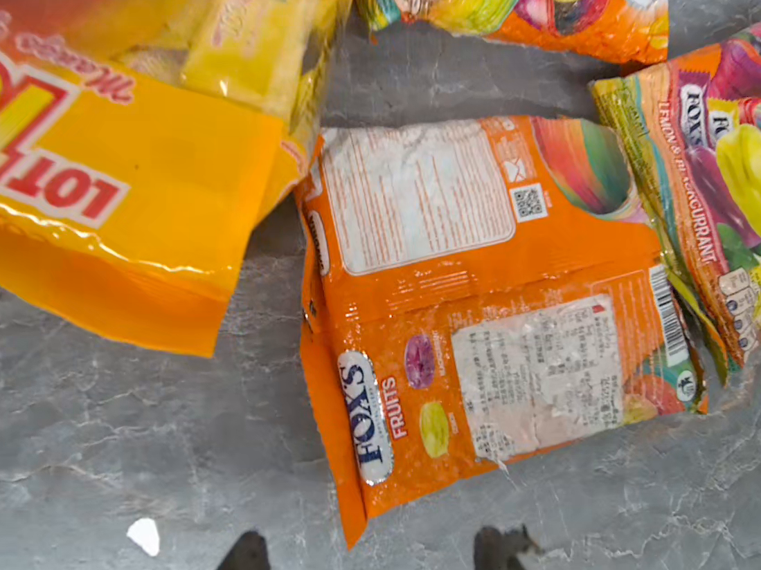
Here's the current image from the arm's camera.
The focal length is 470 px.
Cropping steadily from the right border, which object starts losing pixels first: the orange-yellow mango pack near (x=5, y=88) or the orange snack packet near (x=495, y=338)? the orange snack packet
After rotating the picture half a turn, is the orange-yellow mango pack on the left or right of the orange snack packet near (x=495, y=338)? right
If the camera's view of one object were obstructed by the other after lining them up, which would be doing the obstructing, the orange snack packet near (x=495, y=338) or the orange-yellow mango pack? the orange-yellow mango pack
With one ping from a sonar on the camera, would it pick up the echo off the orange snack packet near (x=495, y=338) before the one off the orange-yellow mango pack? no
